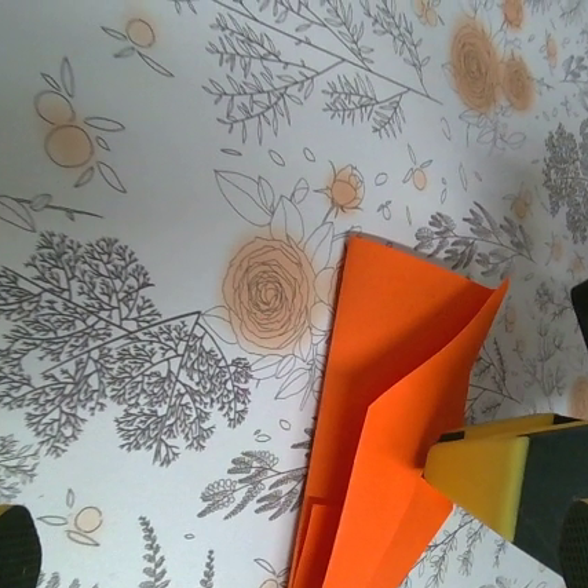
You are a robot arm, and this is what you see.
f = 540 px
Query: am i left of the orange sheet at <412, 322>
Result: Yes
Query: The orange sheet at <412, 322> is how far from the camera? Round it.
Result: 23 centimetres
